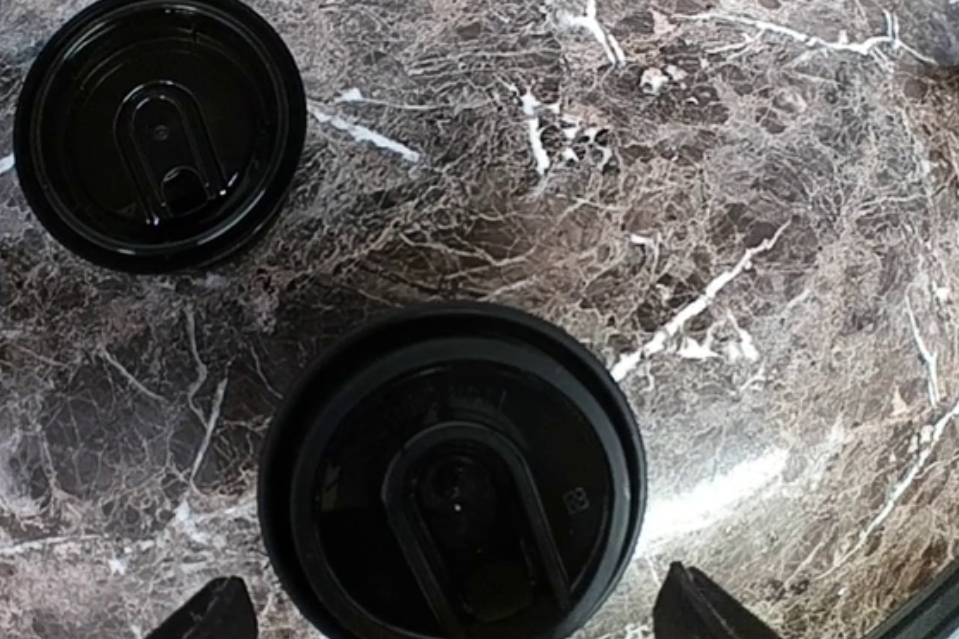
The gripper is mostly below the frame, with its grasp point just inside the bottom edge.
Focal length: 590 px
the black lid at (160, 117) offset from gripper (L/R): Left 0.091 m.
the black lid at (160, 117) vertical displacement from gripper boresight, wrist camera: Up 0.071 m.
